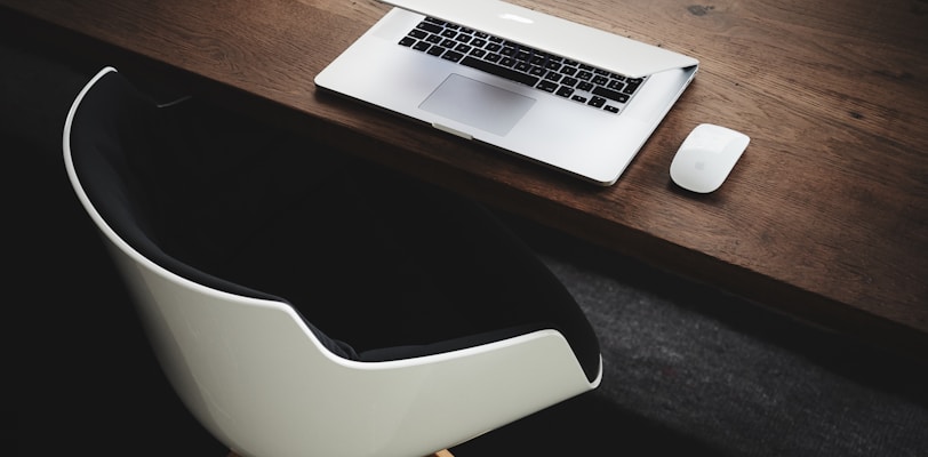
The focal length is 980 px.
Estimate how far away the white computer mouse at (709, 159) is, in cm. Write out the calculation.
Edge pixels: (726, 127), (685, 190)
Actual size ≈ 7.9 cm
Size in the image = √((726 − 685)² + (190 − 127)²) = 75 px
Depth = focal length × actual size / size in the image = 980 × 7.9 / 75 = 103.2 cm
